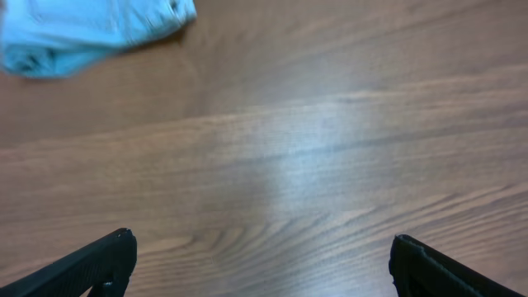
**Looking at the image, is the cloth at <61, 33> situated on the gripper's left or right?**
left

**How much more forward travel do the fingers need to be level with the cloth at <61, 33> (mm)? Just the number.**
324

